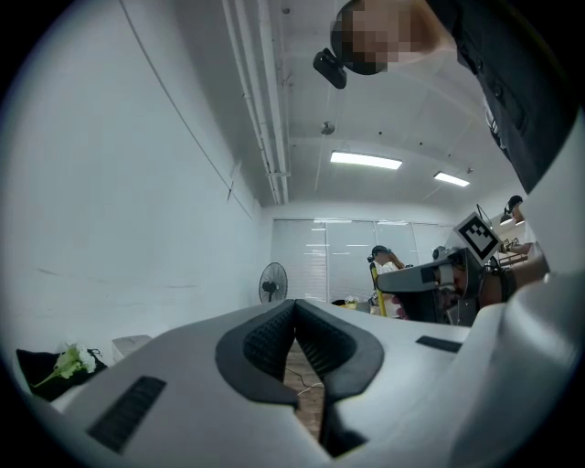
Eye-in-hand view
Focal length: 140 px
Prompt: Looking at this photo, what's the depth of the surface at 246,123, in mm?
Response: From the viewpoint of this photo, the surface at 246,123 is 1659 millimetres away.

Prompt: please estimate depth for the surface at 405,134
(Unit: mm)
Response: The surface at 405,134 appears at a camera distance of 1659 millimetres.

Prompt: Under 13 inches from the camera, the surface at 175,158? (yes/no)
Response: No.

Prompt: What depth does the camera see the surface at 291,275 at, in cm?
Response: The distance from the camera to the surface at 291,275 is 250.7 centimetres.

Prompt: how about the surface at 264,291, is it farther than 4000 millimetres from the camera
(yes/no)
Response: No.

